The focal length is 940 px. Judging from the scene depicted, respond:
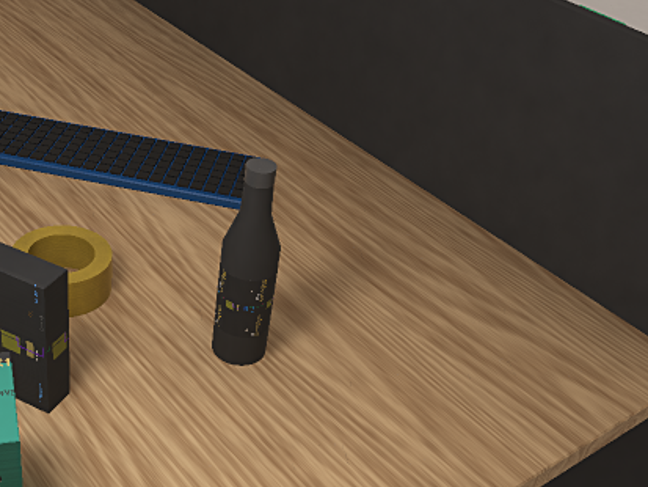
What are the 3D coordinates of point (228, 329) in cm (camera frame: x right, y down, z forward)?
(-10.1, 9.0, 97.9)

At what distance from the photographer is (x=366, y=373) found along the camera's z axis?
1026mm

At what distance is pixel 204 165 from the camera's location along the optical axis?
1308 millimetres

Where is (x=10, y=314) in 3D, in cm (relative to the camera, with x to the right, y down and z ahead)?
(-29.3, 6.6, 85.0)

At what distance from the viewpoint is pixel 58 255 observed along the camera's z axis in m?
1.09

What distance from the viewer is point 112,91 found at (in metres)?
1.49

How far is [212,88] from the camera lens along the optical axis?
61.07 inches

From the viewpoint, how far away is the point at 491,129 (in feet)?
4.10

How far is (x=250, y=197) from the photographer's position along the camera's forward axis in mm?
905

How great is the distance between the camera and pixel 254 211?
911 millimetres

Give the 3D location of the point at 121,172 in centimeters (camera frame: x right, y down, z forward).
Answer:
(-27.6, -9.8, 126.5)

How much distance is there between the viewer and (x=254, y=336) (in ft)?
3.24
